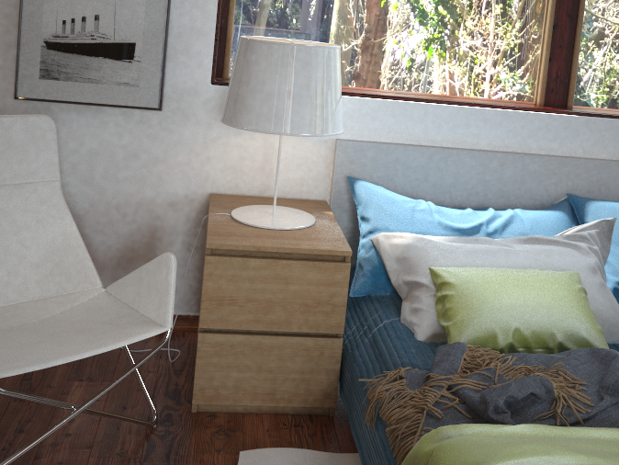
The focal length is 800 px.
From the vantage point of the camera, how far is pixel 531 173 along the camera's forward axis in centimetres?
304

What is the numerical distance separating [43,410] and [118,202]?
777 millimetres

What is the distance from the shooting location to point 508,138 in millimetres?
3031

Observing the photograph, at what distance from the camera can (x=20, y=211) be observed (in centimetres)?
248

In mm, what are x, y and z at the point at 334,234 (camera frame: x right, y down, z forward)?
(80, 5, 2569)

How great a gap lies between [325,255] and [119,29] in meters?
1.08

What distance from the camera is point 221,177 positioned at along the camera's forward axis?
296 cm

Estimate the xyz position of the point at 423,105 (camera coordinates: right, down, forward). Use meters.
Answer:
(0.43, -0.47, 2.96)

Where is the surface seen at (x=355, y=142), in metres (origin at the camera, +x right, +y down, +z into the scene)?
(0.17, -0.33, 2.93)

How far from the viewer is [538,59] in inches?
122

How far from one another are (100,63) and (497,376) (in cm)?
167

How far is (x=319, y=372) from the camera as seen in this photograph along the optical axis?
2.51 m

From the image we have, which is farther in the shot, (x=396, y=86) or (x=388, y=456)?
(x=396, y=86)

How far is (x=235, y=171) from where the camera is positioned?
2.96 metres

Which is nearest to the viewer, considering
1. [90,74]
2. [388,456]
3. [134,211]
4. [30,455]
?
[388,456]

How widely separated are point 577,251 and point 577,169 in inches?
22.0

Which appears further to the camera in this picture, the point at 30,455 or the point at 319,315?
the point at 319,315

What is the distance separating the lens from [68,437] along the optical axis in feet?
7.65

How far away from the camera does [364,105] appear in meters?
2.94

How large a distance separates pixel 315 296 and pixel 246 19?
1.12m

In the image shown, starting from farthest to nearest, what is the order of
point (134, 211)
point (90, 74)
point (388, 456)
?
point (134, 211) → point (90, 74) → point (388, 456)

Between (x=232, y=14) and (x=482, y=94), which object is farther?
(x=482, y=94)

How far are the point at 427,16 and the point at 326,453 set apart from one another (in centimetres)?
162
